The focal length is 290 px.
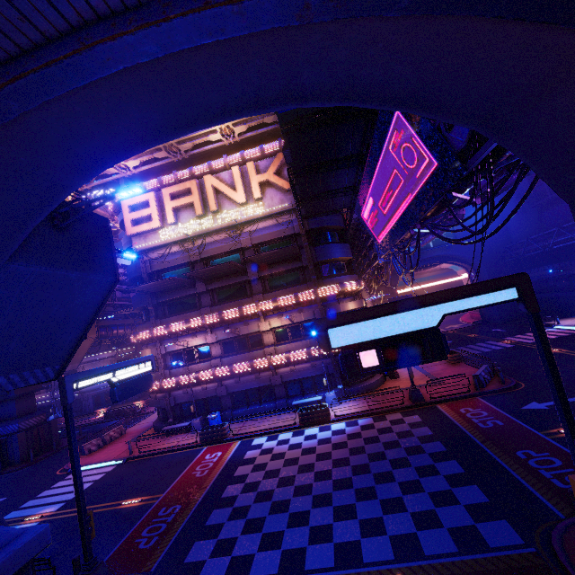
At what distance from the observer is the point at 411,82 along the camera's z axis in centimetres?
505

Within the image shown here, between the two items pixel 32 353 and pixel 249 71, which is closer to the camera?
pixel 249 71

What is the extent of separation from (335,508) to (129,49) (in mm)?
14530

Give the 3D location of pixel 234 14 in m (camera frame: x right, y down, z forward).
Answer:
(-0.62, -3.20, 3.37)

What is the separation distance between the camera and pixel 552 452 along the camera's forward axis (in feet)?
38.2

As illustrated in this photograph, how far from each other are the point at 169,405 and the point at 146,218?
1712cm

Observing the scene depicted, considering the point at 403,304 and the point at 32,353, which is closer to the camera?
the point at 403,304

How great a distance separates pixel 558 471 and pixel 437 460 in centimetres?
408

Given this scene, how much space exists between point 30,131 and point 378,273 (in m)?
29.9

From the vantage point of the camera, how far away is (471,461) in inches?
483

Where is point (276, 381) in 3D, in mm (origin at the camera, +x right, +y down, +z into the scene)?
(-964, 8057, 24672)

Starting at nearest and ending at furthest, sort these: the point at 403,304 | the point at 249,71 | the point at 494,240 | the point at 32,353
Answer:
1. the point at 249,71
2. the point at 403,304
3. the point at 32,353
4. the point at 494,240

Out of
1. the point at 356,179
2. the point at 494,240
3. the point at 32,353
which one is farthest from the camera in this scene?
the point at 494,240

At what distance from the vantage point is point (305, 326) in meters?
25.5

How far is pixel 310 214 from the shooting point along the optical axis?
24438mm

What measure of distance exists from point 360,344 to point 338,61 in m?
5.97

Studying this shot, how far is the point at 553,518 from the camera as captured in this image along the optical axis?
8664mm

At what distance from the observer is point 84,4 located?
3.29m

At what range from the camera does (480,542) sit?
846cm

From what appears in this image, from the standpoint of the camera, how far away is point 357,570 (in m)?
8.48

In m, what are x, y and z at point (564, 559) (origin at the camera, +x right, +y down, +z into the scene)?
(6.99, 6.86, 7.25)

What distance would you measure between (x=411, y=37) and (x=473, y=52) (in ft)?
3.07

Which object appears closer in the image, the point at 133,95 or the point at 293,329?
the point at 133,95
